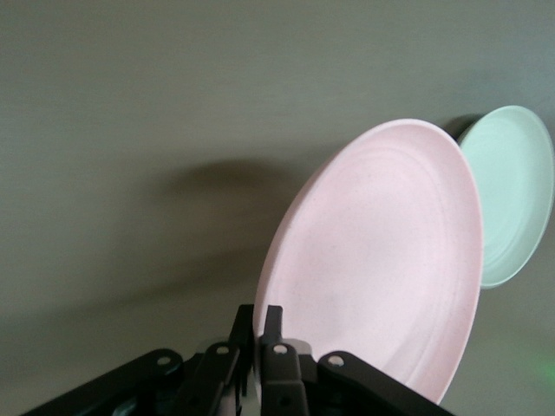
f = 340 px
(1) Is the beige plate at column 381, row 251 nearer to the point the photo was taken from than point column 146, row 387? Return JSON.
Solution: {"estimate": false}
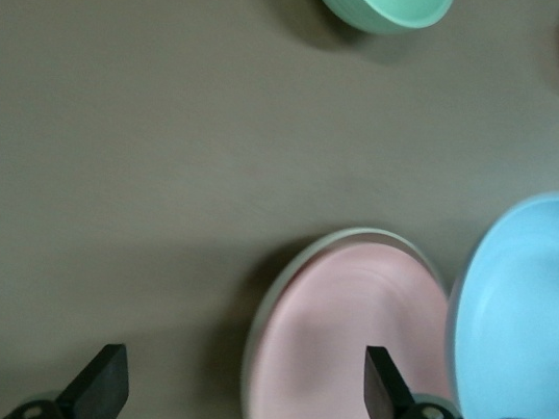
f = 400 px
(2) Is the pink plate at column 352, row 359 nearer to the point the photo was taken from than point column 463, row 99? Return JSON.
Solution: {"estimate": true}
